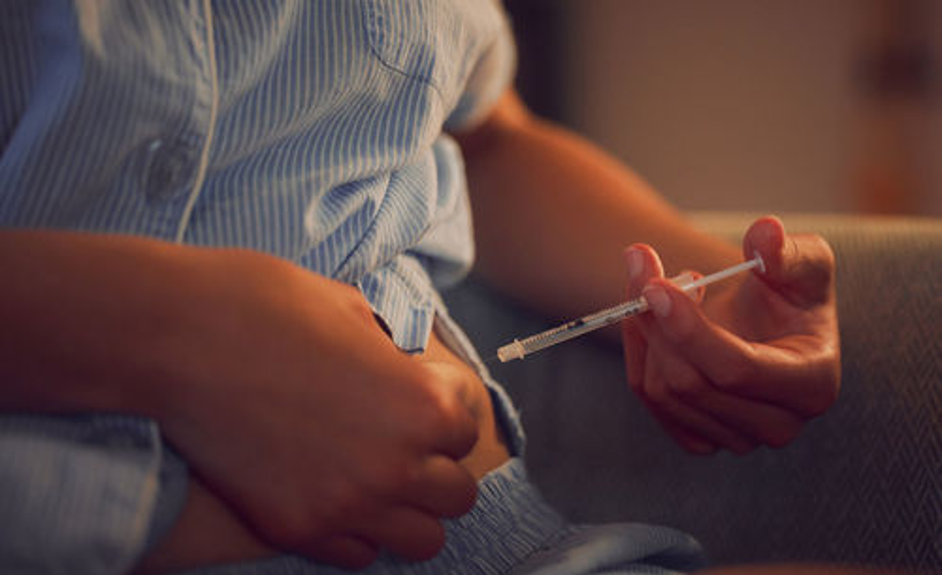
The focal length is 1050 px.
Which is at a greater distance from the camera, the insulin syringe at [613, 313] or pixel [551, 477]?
pixel [551, 477]

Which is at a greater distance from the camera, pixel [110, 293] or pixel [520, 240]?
pixel [520, 240]

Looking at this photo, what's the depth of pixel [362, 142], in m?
0.393 m

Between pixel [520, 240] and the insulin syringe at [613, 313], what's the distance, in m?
0.129 m

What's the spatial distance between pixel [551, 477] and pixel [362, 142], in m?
0.220 m

